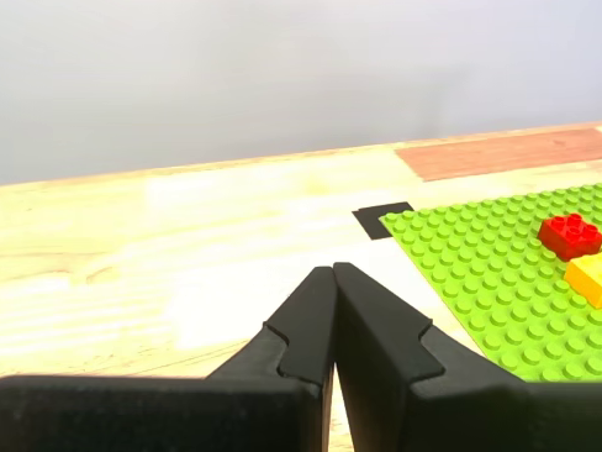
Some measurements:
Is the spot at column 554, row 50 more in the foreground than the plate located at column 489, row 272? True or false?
false
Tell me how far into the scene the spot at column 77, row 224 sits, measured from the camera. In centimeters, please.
Roughly 40.4 cm.
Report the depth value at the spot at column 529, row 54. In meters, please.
I'd say 1.154 m.
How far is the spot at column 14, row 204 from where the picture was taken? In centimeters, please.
The depth is 42.8 cm.
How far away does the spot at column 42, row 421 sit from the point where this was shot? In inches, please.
Looks like 1.4 in.
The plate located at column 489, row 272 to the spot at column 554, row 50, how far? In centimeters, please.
It comes to 103.9 cm.
